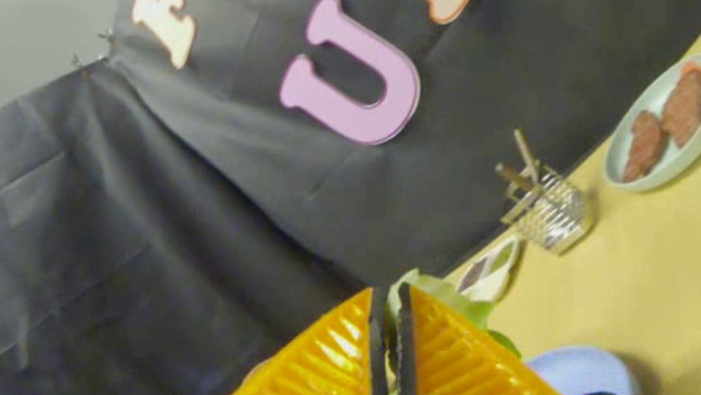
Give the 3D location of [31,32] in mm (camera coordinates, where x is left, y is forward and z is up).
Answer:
(1309, 1303, 653)

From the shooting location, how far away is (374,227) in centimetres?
109.4

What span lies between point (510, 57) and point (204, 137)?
33.20 inches

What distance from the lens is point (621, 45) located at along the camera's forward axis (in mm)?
602

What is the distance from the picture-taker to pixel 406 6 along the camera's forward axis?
759 mm

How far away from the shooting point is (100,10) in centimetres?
124.3

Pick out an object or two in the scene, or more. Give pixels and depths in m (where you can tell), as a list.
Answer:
- oval plate [669, 122]: 0.408 m
- small tray [497, 269]: 0.673 m
- little wire rack [548, 207]

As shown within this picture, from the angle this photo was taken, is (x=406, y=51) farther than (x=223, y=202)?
No

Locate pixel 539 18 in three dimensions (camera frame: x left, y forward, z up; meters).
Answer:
(-0.326, 0.651, 0.348)

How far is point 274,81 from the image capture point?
1.025 meters

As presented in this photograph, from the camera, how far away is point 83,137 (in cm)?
108.5

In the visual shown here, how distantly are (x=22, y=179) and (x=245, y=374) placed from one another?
79.5cm

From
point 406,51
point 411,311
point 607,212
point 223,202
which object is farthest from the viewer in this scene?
point 223,202

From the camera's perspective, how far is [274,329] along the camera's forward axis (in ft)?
3.235

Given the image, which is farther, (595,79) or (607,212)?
(595,79)

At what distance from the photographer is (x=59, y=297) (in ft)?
2.760

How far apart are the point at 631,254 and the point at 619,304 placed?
70 mm

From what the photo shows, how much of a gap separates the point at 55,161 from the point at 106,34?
2.031 ft
